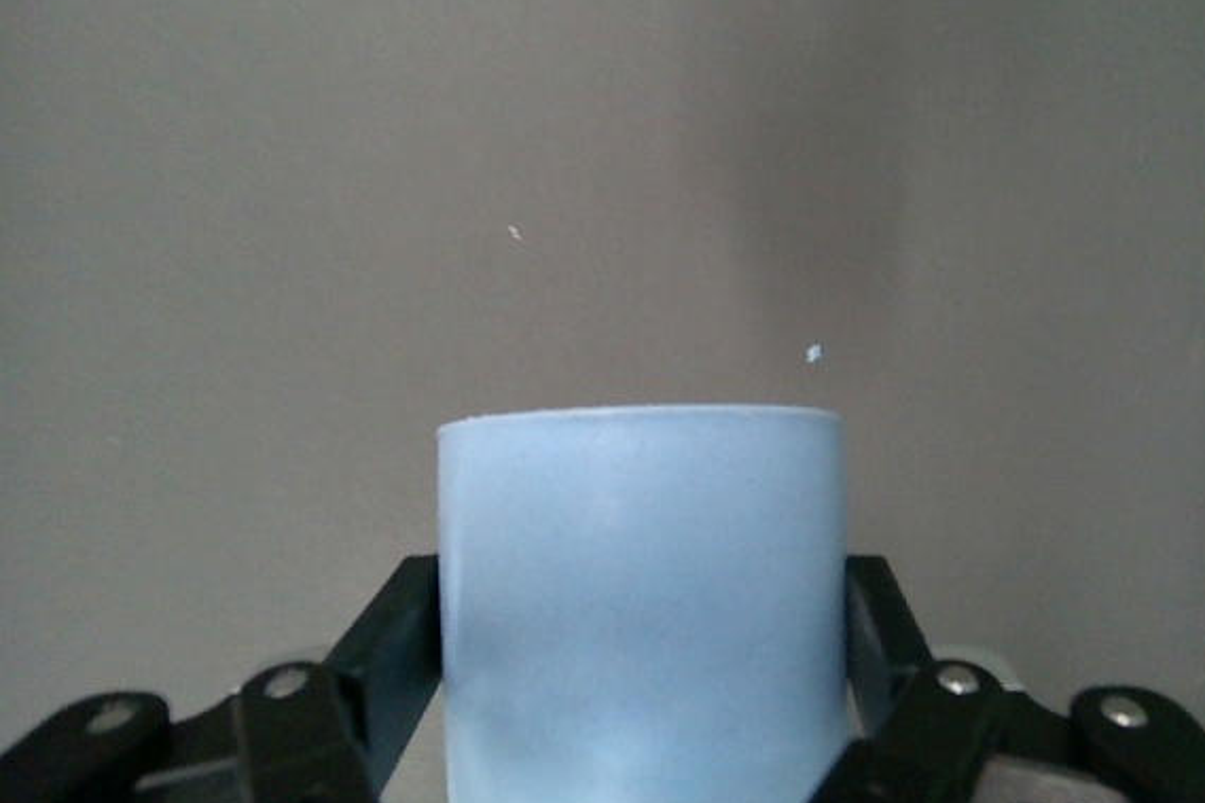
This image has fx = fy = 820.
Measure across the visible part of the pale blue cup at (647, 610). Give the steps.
Actual size ≈ 6.4 cm
Endpoints: (443, 614), (843, 607)
Size in pixels = √((843 − 443)² + (614 − 607)²) = 400 px
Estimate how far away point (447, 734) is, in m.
0.134
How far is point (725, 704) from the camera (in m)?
0.114
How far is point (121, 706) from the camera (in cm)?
10.2
